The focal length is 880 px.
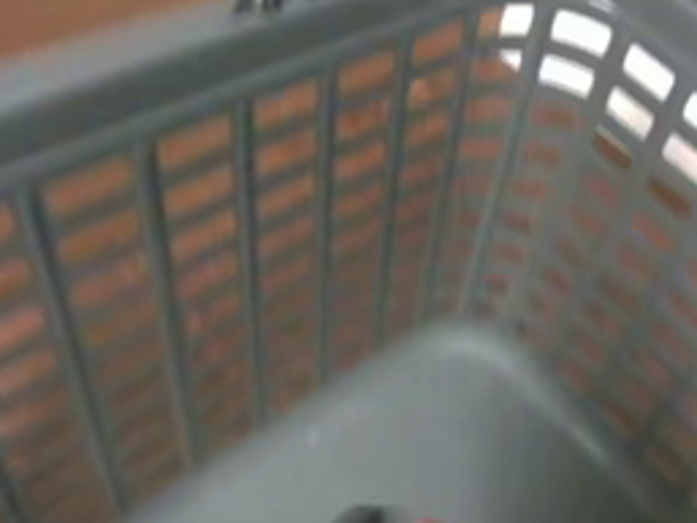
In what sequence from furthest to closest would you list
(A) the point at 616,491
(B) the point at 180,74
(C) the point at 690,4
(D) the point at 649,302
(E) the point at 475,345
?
1. (E) the point at 475,345
2. (A) the point at 616,491
3. (D) the point at 649,302
4. (C) the point at 690,4
5. (B) the point at 180,74

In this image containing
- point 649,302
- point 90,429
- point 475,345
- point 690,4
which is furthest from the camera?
point 475,345

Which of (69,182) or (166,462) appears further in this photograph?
(166,462)

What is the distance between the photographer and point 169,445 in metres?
0.419

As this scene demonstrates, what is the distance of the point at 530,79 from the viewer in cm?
39.1

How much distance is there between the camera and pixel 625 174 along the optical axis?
0.390 metres

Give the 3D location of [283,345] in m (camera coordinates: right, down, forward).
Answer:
(-0.028, 0.039, 0.428)

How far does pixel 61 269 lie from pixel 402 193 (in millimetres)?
158

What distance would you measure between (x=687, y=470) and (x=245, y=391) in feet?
0.740

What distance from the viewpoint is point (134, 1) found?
469 mm

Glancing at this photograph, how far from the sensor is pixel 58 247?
0.306 m

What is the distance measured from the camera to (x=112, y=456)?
1.310 ft

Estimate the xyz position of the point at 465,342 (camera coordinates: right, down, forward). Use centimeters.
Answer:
(6.8, 4.7, 51.0)

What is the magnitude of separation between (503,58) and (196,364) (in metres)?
0.187

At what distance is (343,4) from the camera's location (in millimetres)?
312

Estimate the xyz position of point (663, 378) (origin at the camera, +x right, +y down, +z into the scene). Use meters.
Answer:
(0.158, 0.059, 0.425)

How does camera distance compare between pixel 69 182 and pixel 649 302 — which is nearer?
pixel 69 182

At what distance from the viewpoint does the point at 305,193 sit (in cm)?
39.0

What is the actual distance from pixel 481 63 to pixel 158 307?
167 millimetres

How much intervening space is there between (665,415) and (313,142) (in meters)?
0.230

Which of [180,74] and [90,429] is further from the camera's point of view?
[90,429]

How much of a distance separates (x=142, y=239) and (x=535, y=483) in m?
0.250

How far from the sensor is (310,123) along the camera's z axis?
34.1 cm
